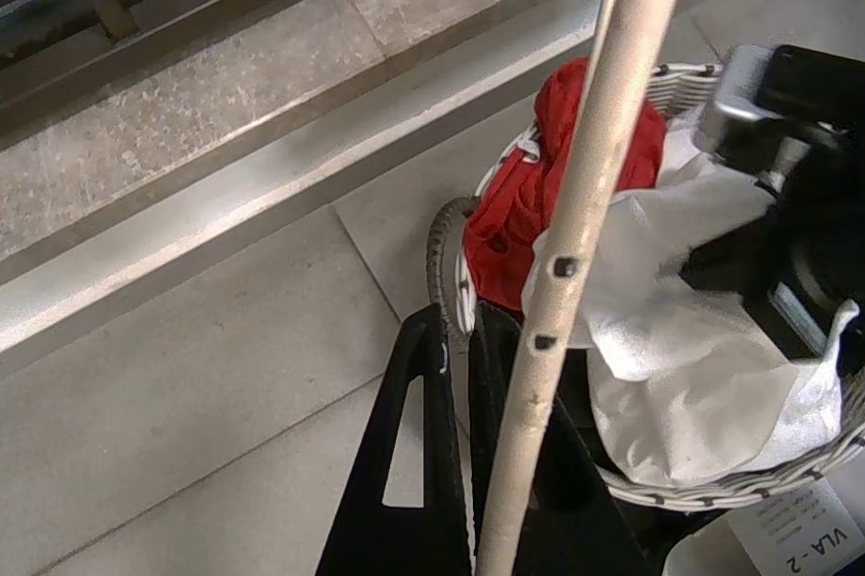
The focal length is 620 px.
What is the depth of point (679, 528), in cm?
55.2
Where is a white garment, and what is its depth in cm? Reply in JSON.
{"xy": [712, 410], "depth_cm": 41.4}
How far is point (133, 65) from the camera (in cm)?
54.2
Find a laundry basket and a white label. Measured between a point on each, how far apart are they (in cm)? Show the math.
Laundry basket: at (678, 86), depth ≈ 52.2 cm
White label: at (801, 538), depth ≈ 54.7 cm
Difference in the image plane ≈ 40.9 cm
Depth difference = 54.7 - 52.2 = 2.5 cm
Straight-line distance = sqrt(difference in the image plane^2 + depth difference^2) = sqrt(40.9^2 + 2.5^2) = 41.0 cm
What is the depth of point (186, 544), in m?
0.78
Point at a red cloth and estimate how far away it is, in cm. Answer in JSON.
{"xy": [509, 220], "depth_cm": 49.2}
